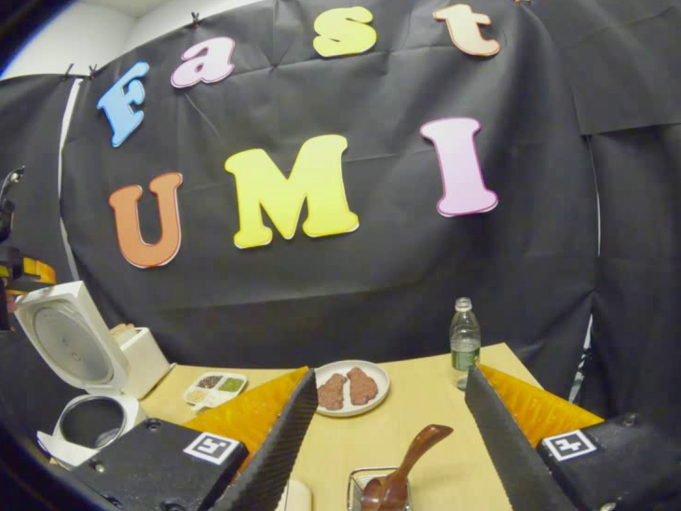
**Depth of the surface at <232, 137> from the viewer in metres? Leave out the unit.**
0.787

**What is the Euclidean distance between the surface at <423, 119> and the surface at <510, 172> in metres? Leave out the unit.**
0.300

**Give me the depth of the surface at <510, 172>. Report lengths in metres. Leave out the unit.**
0.717

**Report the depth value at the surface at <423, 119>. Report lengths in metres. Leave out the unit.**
0.736

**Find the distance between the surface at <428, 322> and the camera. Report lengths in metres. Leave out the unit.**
0.784

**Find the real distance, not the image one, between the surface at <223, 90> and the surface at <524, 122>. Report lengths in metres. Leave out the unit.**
0.938

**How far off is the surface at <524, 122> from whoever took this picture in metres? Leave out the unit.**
0.690

